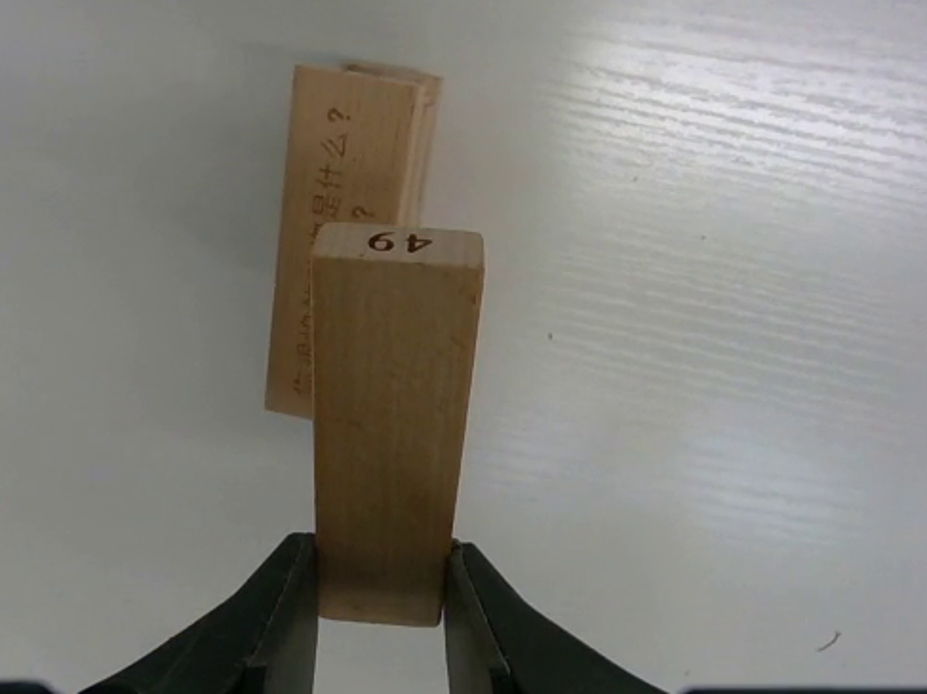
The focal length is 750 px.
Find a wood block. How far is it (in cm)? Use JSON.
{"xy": [396, 291], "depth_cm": 10.6}
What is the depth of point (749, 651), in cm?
27.6
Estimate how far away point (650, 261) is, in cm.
21.9
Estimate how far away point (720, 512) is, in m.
0.25
